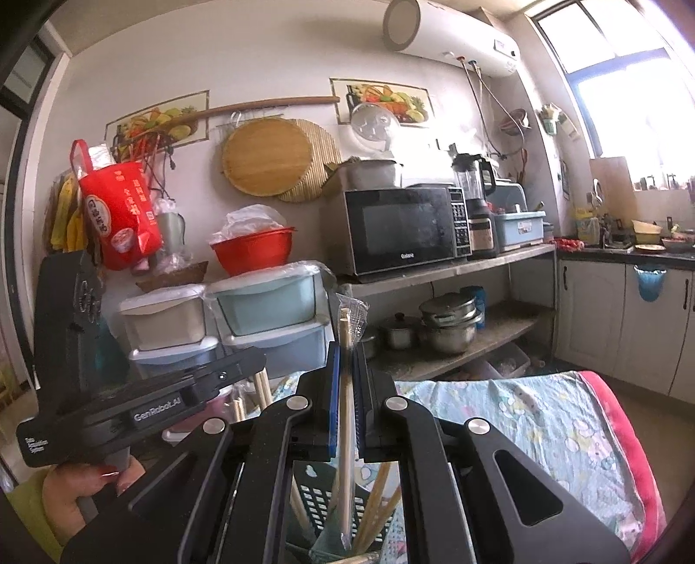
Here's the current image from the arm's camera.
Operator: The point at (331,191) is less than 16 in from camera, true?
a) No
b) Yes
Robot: a
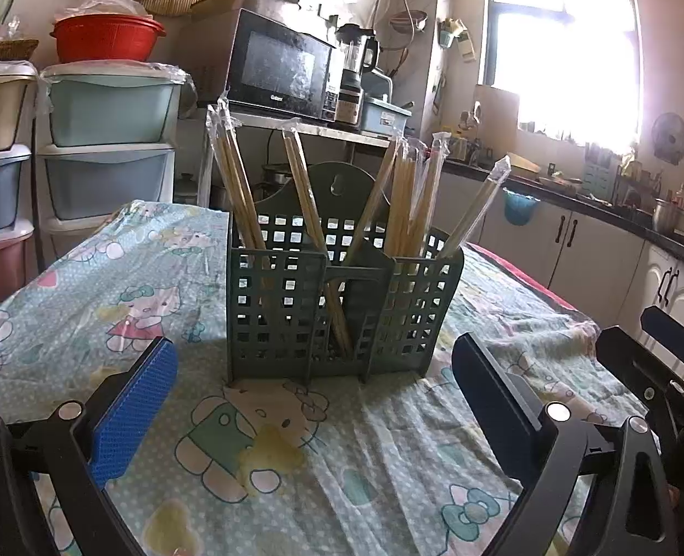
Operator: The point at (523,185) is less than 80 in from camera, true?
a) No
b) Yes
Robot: b
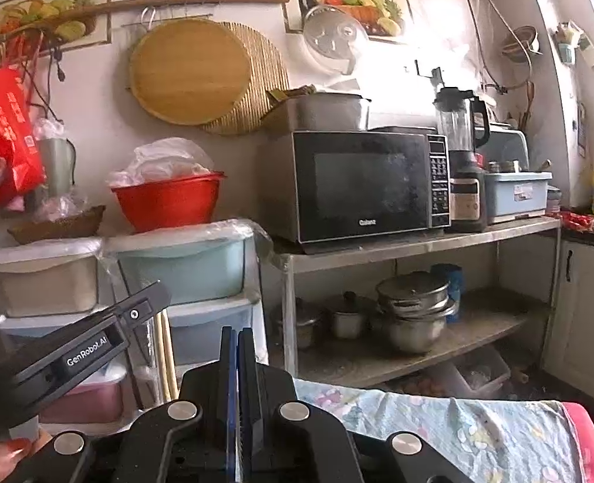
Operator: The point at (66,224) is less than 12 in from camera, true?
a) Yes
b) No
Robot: b
